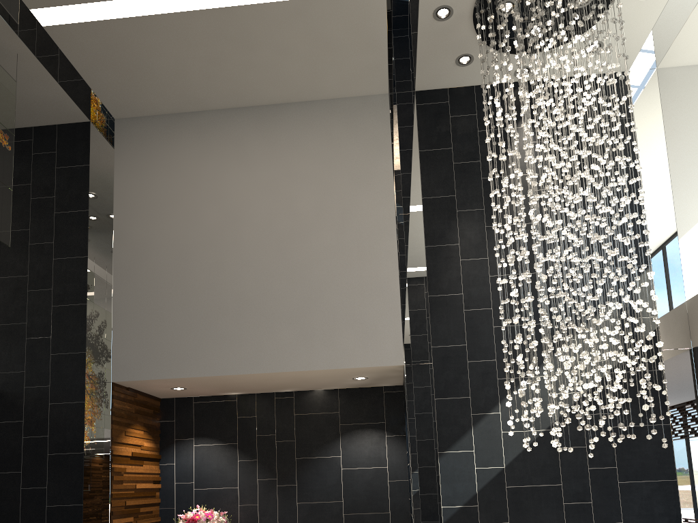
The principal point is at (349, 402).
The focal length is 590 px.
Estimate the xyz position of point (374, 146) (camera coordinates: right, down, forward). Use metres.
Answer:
(0.29, -2.88, 6.58)

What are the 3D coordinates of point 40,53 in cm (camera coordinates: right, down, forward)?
(-306, -346, 583)

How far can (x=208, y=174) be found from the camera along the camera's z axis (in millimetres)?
6699

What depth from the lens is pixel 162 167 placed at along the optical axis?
676 cm

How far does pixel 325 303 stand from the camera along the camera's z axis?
6382 mm

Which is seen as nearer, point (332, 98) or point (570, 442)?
point (570, 442)

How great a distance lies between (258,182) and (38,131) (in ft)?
9.07

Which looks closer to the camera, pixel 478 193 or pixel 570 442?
pixel 570 442

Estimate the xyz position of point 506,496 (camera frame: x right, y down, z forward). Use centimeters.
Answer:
(159, 95, 595)

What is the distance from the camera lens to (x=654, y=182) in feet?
20.5

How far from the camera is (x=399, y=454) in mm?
7382

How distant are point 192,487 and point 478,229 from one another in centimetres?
467

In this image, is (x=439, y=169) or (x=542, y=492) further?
(x=439, y=169)

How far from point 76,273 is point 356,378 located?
3.41 metres

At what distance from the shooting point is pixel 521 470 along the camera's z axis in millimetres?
5974

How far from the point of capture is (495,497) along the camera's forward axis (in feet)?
19.6

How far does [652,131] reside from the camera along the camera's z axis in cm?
634

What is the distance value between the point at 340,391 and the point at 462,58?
3971 mm

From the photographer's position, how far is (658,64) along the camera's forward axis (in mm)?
6363

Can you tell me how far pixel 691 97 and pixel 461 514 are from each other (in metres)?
5.14

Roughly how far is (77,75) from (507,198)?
15.2 ft
